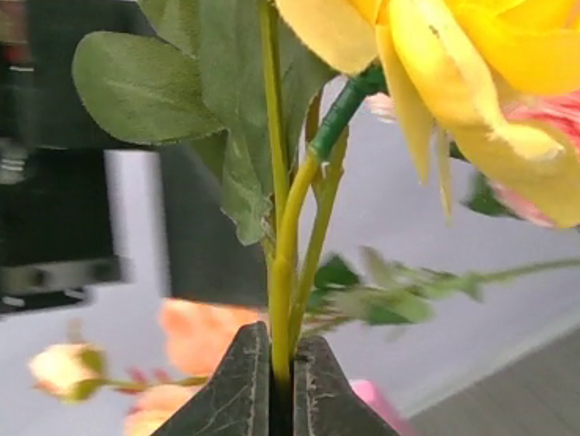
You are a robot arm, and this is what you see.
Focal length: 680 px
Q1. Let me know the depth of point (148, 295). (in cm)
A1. Point (148, 295) sits about 74.9 cm away.

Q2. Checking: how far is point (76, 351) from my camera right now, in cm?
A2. 30.8 cm from the camera.

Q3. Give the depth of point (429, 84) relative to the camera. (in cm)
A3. 8.8 cm from the camera.

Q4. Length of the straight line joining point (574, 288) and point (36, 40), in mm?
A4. Approximately 839 mm.

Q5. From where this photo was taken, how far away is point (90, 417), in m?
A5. 0.775 m from the camera.

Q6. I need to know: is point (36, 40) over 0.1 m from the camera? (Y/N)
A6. Y

